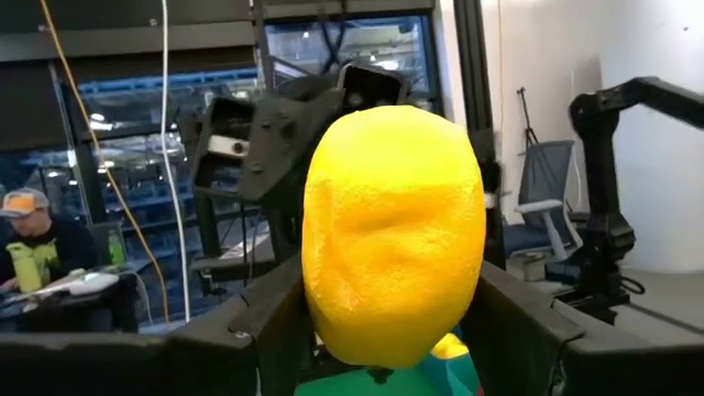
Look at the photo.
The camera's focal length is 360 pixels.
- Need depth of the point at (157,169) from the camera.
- 10.4 feet
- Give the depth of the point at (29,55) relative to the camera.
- 9.4 feet
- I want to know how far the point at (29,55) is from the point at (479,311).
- 13.2 feet
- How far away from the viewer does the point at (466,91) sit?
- 1.9 feet
